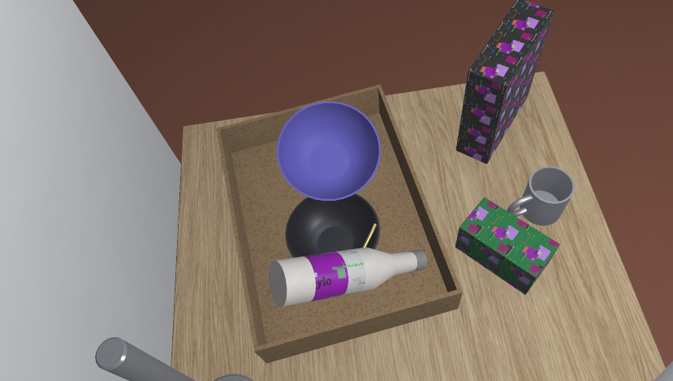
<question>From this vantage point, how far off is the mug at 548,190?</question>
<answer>0.880 m</answer>
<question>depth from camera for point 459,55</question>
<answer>1.852 m</answer>
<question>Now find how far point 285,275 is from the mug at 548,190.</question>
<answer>0.479 m</answer>
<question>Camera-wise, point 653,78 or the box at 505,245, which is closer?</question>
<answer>the box at 505,245</answer>
